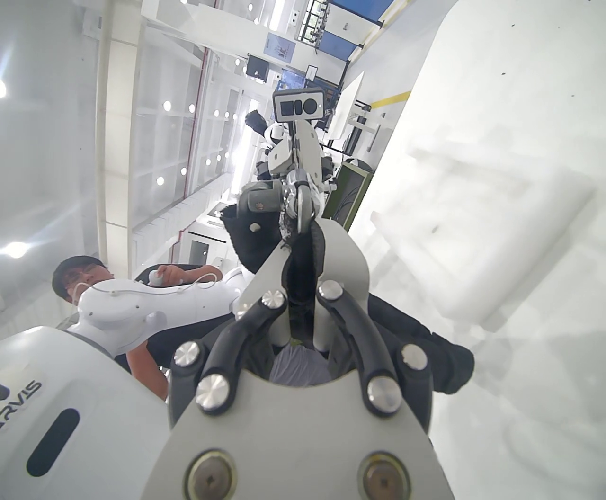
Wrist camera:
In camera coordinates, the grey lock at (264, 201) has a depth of 12.7 centimeters.
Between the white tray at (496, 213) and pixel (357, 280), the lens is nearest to pixel (357, 280).
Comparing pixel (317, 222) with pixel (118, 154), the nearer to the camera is pixel (317, 222).
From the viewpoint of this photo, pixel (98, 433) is 23.6 centimeters away.
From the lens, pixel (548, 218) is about 16.2 centimeters away.
